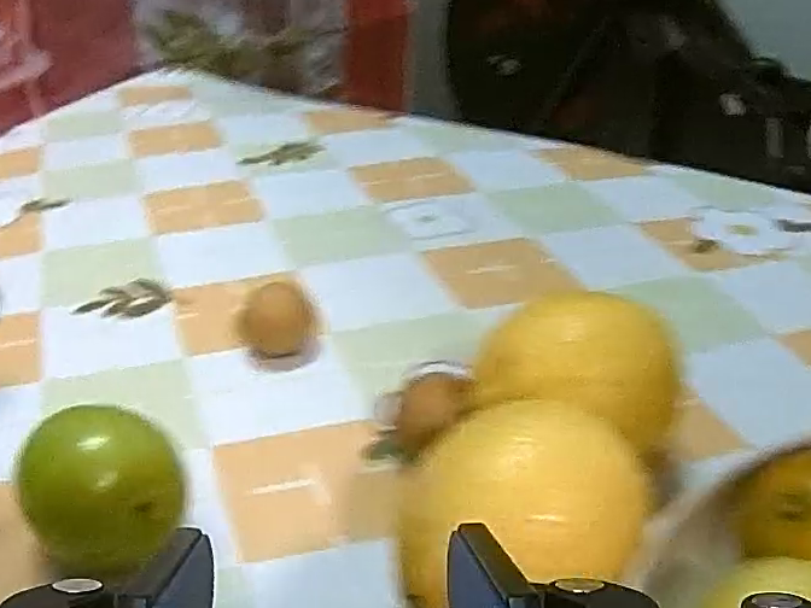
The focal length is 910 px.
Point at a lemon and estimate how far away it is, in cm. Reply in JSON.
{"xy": [561, 490], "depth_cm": 19.7}
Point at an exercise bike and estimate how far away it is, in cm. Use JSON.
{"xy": [588, 27], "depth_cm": 117.9}
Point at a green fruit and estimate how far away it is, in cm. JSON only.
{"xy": [99, 479], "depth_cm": 22.0}
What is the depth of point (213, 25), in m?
1.044
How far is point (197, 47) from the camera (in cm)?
104.8
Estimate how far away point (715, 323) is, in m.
0.337
